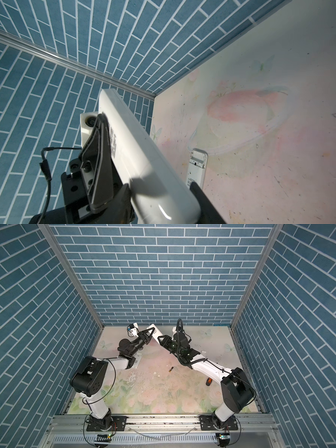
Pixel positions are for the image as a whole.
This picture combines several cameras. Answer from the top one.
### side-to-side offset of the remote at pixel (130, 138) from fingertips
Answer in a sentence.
To be in line with the remote at pixel (130, 138), the fingertips should slide 1.9 cm left.

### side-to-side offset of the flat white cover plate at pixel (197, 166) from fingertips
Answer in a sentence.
To be in line with the flat white cover plate at pixel (197, 166), the fingertips should slide 11.1 cm right.

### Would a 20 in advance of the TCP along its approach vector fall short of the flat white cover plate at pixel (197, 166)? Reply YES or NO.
NO

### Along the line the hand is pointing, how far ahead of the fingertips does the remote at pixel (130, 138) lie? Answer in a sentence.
The axial distance from the jaws to the remote at pixel (130, 138) is 1.6 cm.

